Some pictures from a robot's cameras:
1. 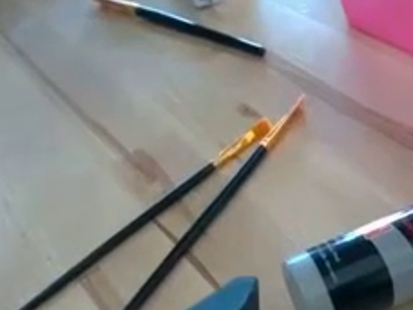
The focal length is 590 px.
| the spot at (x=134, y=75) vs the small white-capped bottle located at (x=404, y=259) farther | The spot at (x=134, y=75) |
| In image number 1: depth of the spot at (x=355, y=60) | 14.3 in |
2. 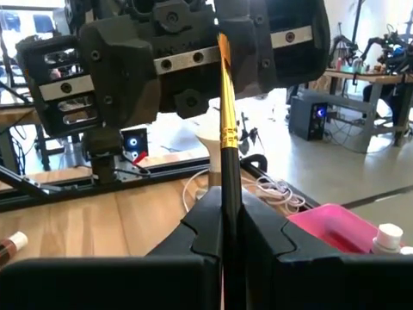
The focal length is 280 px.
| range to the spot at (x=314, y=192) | 93.7 in |
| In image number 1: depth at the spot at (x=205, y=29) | 16.9 in |
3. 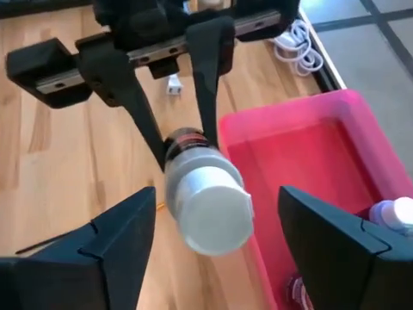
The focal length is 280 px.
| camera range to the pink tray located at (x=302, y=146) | 15.4 in |
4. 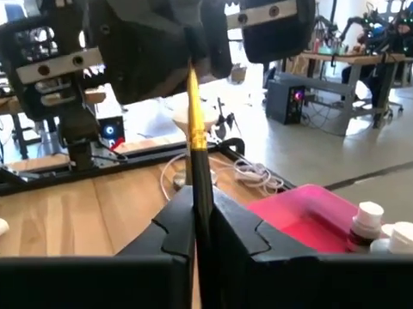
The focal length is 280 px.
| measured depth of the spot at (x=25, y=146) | 96.5 in |
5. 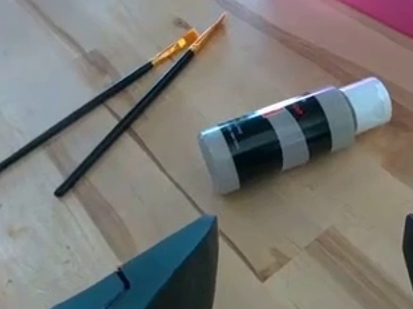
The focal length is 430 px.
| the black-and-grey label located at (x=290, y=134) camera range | 8.2 in |
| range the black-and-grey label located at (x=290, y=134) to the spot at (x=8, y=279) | 5.9 in |
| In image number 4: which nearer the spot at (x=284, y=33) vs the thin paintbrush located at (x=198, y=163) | The thin paintbrush located at (x=198, y=163) |
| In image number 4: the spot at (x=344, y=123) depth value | 131.6 in |
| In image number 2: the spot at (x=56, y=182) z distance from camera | 26.3 in |
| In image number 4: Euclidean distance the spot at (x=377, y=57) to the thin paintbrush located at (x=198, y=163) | 143.7 in |
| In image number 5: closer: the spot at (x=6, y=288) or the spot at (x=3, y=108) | The spot at (x=6, y=288) |
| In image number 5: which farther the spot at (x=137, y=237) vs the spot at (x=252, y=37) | The spot at (x=252, y=37) |
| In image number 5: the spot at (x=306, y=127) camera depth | 8.2 in |
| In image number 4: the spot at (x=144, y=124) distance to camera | 142.0 in |
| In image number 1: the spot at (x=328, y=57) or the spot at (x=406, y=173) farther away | The spot at (x=328, y=57) |
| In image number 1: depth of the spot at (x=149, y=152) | 13.6 in |
